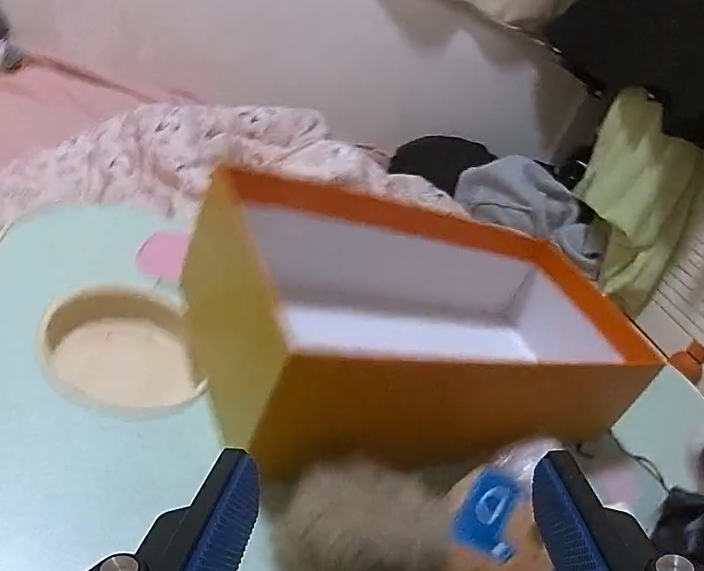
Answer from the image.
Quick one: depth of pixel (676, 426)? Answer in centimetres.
About 37.1 centimetres
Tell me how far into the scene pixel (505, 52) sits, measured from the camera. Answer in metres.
About 1.403 metres
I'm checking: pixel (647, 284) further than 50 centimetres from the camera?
Yes
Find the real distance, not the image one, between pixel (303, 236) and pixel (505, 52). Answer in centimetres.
About 136.7 centimetres
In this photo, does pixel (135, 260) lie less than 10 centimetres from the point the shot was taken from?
No
